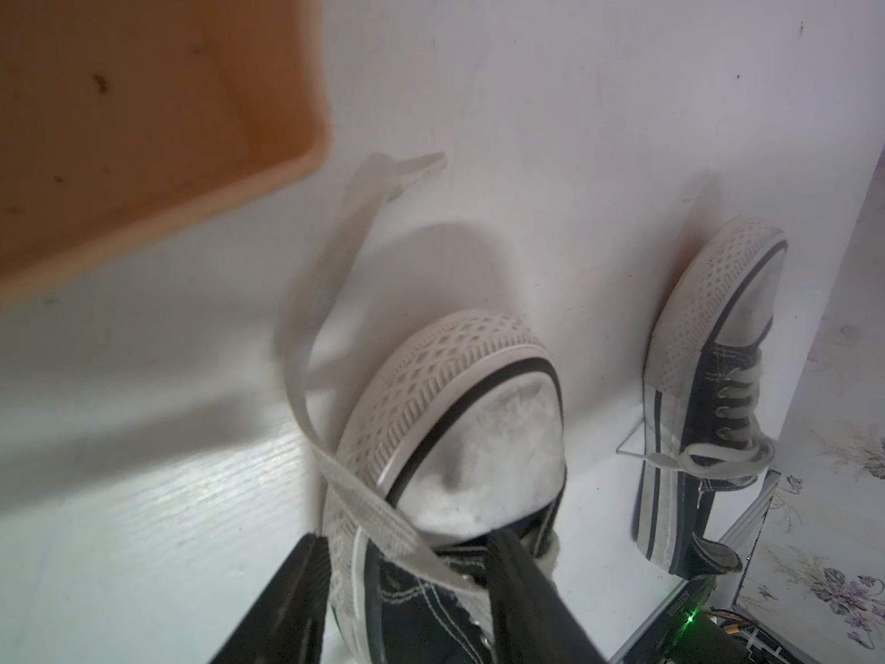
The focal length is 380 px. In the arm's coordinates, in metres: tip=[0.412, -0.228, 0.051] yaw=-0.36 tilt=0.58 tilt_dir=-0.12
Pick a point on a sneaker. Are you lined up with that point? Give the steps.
Sneaker: at (706, 446)
Going straight down, the gripper lands at: (402, 536)
Error right in the picture ≈ 0.207 m
Error up in the picture ≈ -0.054 m, after correcting for the viewing angle (in raw pixels, the point is above the landing spot)
Picture right, in the arm's axes = (cos(yaw), sin(yaw)) = (cos(-0.36), sin(-0.36)) = (0.936, -0.352)
Picture up, in the arm's axes = (-sin(yaw), cos(yaw)) = (0.352, 0.936)
Move = error right * picture right + error up * picture up = 0.207 * (0.936, -0.352) + (-0.054) * (0.352, 0.936) = (0.175, -0.123) m
New position = tip + move = (0.412, -0.228) + (0.175, -0.123) = (0.587, -0.351) m
Distance to move = sqrt(0.175^2 + (-0.123)^2) = 0.214 m
Lined up (within 0.02 m)? 0.214 >= 0.02, so no
